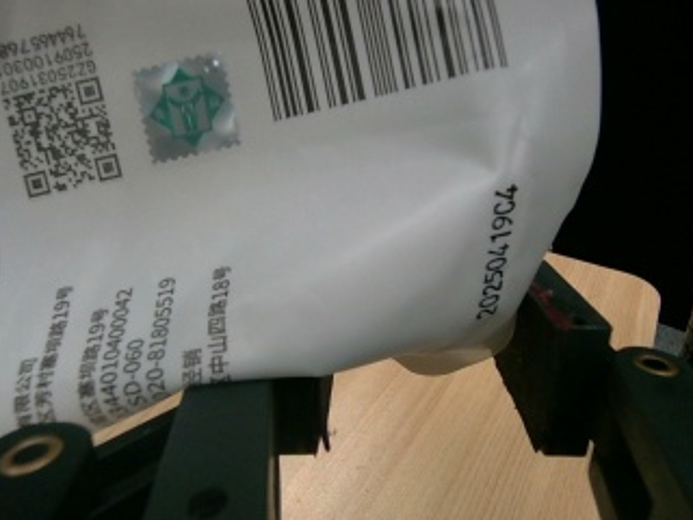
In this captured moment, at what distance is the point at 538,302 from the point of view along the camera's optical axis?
0.244ft

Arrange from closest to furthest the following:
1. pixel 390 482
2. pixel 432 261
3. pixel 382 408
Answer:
pixel 432 261, pixel 390 482, pixel 382 408

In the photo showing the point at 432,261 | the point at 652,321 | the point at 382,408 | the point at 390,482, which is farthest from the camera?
the point at 652,321

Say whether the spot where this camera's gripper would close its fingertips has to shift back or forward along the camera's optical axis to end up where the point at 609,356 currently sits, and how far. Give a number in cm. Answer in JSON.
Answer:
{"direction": "back", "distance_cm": 4.4}

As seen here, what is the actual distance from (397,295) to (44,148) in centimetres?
5.6

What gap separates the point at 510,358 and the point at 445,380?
0.567 ft

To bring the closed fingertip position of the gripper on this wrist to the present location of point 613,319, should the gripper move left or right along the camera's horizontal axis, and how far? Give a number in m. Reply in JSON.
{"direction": "right", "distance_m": 0.154}

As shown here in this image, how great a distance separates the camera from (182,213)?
0.070m

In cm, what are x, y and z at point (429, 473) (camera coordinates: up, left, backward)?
(-9.4, -3.7, -20.5)

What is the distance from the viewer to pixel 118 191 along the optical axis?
7.2cm

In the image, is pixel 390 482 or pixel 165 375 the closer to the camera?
pixel 165 375

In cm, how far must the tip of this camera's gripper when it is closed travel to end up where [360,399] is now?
14.4

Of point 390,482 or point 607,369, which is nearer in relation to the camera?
point 607,369

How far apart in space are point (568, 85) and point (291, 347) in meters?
0.048

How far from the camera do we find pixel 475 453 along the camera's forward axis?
0.213 m

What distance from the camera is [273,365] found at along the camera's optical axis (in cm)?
6.2

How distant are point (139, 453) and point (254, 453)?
22 mm

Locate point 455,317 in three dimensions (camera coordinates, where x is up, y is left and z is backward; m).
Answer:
(-0.008, -0.015, -0.065)

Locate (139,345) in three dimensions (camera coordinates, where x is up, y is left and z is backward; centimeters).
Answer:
(-1.2, 2.8, -6.6)

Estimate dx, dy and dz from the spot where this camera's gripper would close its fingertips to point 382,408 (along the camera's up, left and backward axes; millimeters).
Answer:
(-67, -3, -123)

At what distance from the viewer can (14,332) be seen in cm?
7.1

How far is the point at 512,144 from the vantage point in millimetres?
57

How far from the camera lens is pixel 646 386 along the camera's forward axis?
0.061 m

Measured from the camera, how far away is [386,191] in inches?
2.41

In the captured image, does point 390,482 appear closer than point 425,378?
Yes

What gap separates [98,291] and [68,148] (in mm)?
22
